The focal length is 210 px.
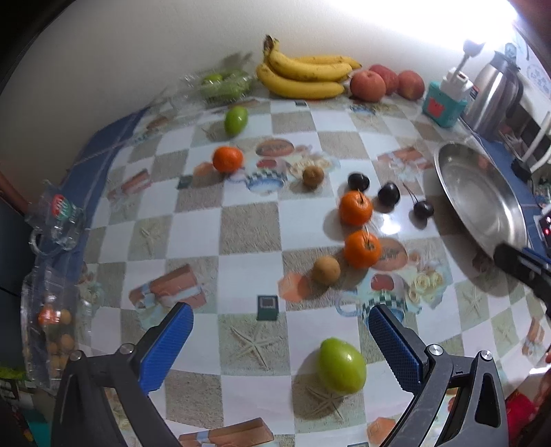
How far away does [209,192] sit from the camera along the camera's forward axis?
220 mm

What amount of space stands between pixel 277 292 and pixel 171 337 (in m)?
0.112

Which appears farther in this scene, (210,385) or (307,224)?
(307,224)

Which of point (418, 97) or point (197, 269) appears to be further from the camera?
point (418, 97)

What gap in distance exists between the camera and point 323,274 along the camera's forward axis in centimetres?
17.3

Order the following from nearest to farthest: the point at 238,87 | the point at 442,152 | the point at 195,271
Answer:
1. the point at 195,271
2. the point at 442,152
3. the point at 238,87

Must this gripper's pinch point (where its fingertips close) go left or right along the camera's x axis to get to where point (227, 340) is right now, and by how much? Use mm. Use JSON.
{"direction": "left", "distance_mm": 45}

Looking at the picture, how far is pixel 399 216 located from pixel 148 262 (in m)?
0.276

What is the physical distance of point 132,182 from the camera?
230 mm

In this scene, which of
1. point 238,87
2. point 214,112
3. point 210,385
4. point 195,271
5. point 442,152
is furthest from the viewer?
point 238,87

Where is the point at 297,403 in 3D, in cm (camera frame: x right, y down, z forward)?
(1.6, 14.0, 14.3)

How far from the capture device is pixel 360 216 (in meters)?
0.192

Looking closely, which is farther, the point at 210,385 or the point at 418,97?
the point at 418,97

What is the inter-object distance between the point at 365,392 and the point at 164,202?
0.289m

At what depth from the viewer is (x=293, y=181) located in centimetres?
22.4

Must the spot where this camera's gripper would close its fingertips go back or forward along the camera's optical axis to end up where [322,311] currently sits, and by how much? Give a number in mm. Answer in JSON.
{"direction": "forward", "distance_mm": 44}

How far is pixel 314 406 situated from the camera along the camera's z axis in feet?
0.462

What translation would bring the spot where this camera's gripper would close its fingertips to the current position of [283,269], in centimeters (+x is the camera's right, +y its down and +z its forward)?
(0.5, -1.0, 5.8)

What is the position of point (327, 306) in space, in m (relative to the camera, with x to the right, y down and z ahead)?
(0.043, 0.056, 0.175)

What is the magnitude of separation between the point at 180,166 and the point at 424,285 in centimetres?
31.6

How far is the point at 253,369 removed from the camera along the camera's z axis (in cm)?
15.6

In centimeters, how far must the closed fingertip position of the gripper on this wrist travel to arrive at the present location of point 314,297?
5.9

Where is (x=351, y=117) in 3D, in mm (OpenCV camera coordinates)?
(110, -189, 267)

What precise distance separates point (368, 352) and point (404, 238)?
12.3 cm

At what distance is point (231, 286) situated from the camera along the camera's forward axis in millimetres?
183

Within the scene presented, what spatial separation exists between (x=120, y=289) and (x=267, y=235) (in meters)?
0.173

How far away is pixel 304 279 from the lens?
0.185 meters
